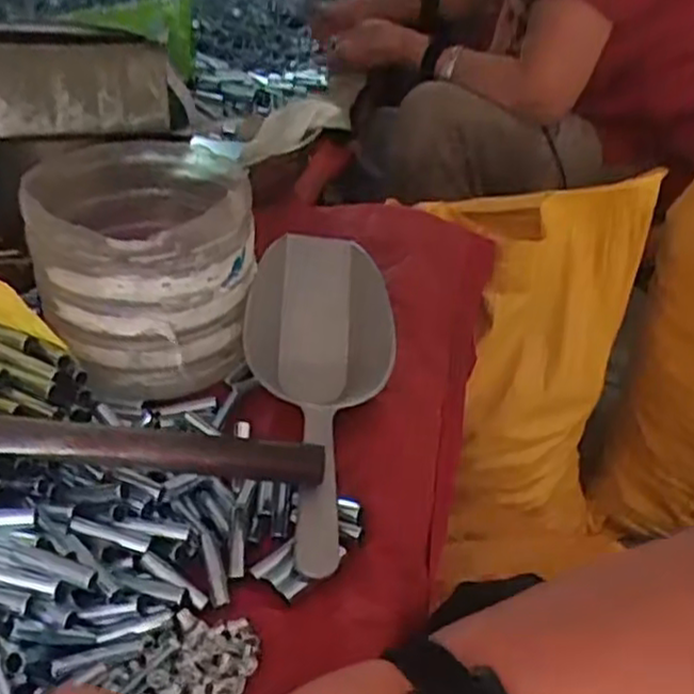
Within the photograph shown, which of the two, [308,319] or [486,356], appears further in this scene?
[486,356]

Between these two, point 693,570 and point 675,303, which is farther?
point 675,303

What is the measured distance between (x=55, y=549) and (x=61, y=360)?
0.422ft

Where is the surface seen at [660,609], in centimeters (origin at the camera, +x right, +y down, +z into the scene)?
(12.3, 10.3, 30.3)

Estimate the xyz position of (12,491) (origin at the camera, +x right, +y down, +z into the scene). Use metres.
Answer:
(-0.195, 0.084, 0.443)

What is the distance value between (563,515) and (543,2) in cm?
62.1

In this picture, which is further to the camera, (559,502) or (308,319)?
(559,502)

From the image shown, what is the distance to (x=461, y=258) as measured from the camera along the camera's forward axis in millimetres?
775

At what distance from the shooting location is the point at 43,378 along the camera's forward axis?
19.02 inches

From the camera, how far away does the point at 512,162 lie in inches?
40.38

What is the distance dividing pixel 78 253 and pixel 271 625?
0.253 meters

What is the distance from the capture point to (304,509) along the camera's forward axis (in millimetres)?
462

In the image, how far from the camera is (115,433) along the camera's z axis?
0.439 meters

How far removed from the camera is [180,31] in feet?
2.660

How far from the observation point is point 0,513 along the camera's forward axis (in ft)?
1.346

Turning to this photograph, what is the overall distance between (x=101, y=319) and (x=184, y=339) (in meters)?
0.056

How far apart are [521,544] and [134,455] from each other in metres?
0.503

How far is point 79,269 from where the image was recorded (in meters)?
0.486

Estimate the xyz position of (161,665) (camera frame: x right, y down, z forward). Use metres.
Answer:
(-0.099, 0.170, 0.405)

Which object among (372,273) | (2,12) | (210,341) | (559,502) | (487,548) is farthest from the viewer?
(2,12)

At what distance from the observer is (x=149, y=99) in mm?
644

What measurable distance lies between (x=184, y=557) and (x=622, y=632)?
25.4 centimetres

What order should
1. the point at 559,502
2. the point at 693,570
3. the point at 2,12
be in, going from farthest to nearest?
the point at 2,12
the point at 559,502
the point at 693,570
